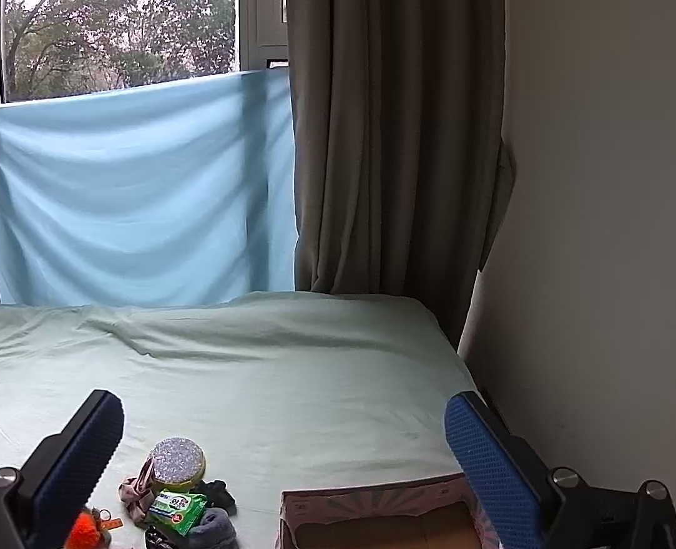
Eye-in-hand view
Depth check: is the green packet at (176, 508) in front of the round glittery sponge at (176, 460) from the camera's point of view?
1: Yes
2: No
1
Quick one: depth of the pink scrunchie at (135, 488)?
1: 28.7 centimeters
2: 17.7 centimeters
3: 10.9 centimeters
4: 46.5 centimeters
4
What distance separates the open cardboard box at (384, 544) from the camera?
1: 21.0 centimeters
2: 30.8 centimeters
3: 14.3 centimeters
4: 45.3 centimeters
4
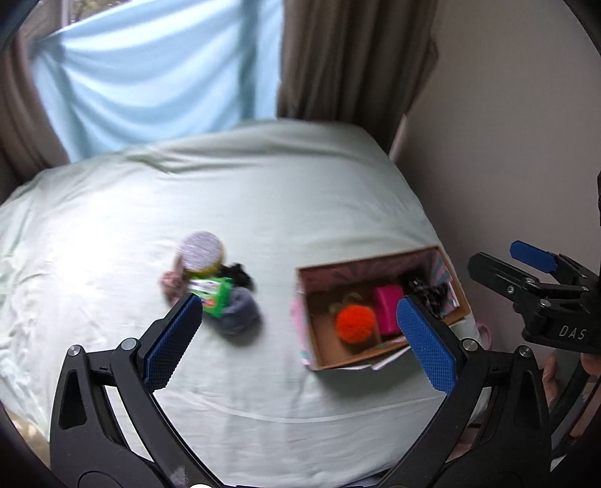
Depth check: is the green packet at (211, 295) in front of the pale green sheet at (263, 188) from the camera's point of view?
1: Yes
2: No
1
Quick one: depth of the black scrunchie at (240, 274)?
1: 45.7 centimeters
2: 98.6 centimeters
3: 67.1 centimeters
1
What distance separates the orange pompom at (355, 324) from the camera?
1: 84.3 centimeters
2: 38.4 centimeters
2
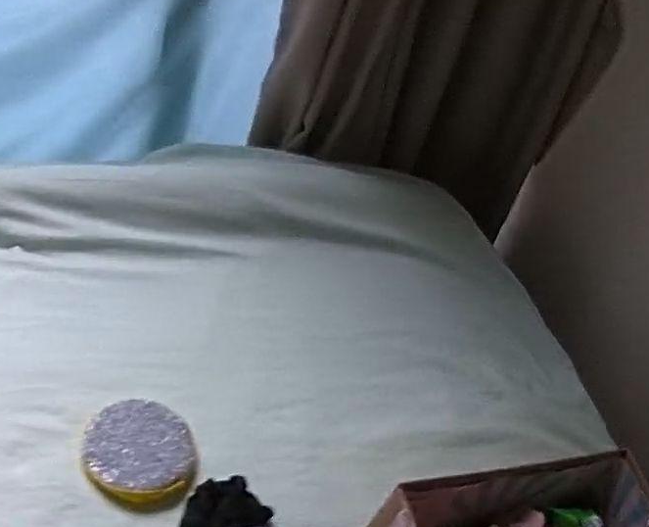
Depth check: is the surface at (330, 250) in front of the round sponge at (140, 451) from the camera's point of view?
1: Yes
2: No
2
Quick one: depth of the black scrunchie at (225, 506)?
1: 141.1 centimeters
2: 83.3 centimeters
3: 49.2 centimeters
3
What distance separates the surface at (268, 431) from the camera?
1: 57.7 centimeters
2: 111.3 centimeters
1
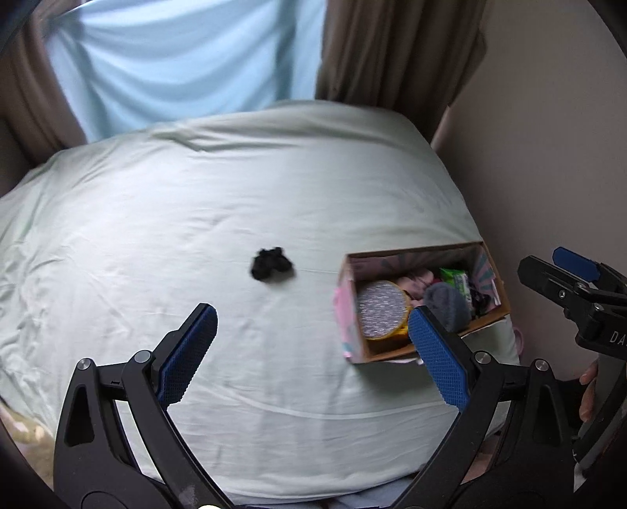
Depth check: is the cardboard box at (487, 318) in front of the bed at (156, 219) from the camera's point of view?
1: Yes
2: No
1
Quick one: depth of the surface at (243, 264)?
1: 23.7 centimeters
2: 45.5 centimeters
2
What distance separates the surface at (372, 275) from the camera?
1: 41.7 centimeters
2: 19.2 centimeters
1
